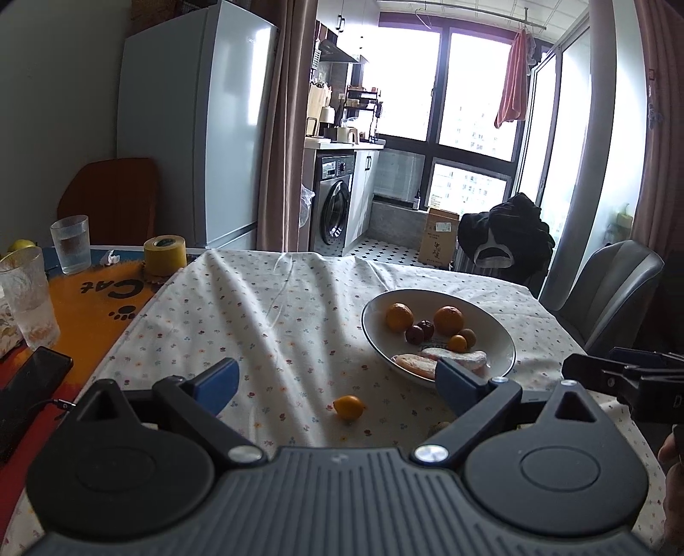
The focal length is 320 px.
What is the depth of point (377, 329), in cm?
40.8
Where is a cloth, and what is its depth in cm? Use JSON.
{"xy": [256, 324], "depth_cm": 39.7}
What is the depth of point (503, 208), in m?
1.279
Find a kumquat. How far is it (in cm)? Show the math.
Pixel: (349, 406)
Edges: (336, 414), (362, 402)
Size in the image = √((362 - 336)² + (414 - 402)²) = 29 px
Actual size ≈ 2.8 cm
Distance from the camera = focal length · actual size / size in the image = 320 · 2.8 / 29 = 30.9 cm
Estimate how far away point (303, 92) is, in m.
1.208
